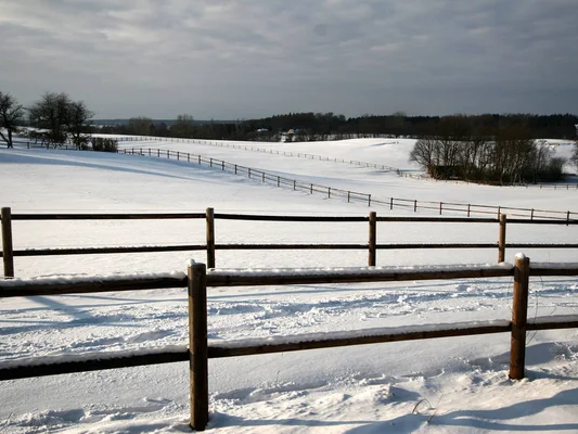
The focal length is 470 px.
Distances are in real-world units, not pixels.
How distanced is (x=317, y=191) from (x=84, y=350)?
36622 mm

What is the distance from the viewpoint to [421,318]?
5.86 meters

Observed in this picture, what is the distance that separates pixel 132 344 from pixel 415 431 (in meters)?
3.10

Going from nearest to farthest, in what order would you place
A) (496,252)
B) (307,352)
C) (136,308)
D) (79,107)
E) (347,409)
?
1. (347,409)
2. (307,352)
3. (136,308)
4. (496,252)
5. (79,107)

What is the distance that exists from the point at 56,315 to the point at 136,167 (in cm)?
4089

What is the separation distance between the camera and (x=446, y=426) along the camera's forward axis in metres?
3.16

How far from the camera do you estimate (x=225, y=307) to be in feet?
20.1

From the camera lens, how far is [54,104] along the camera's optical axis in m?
65.3

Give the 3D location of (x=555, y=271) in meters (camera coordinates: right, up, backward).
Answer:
(2.28, -0.47, -3.94)

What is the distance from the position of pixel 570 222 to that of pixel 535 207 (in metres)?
29.5

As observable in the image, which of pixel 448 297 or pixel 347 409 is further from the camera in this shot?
pixel 448 297

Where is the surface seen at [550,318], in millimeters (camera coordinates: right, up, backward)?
(2268, -880, -4006)

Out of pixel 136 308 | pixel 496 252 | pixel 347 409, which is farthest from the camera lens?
pixel 496 252

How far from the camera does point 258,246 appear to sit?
7.93 metres

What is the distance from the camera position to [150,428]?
10.6 ft

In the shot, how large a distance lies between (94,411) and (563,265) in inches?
159

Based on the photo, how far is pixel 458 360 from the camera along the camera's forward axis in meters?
4.53

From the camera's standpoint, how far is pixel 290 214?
77.9 ft

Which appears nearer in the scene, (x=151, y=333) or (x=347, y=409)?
(x=347, y=409)

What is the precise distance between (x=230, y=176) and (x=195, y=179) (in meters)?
5.40

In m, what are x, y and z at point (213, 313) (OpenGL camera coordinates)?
(-0.95, -1.21, -5.90)

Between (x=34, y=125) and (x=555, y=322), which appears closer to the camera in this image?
(x=555, y=322)

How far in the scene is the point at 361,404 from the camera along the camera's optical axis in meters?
3.58
